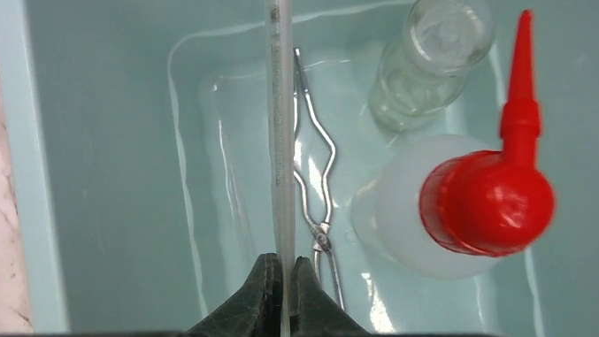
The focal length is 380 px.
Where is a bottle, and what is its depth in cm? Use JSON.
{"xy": [445, 40], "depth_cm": 16.0}
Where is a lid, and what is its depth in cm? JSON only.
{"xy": [487, 194], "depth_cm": 10.1}
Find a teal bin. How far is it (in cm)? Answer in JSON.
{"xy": [133, 75], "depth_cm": 17.3}
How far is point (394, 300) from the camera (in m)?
0.25
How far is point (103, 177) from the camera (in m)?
0.14
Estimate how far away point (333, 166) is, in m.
0.25
